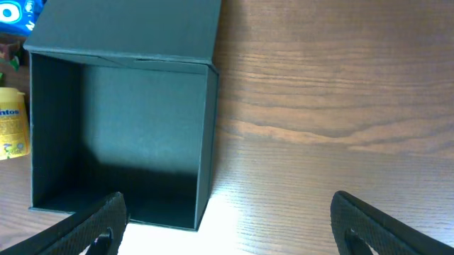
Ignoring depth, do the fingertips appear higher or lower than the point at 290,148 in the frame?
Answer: lower
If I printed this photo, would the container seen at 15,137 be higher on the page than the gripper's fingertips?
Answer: yes
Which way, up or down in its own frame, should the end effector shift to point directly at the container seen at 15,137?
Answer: down
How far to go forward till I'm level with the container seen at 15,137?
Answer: 7.7 inches
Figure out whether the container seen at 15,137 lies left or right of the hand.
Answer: left
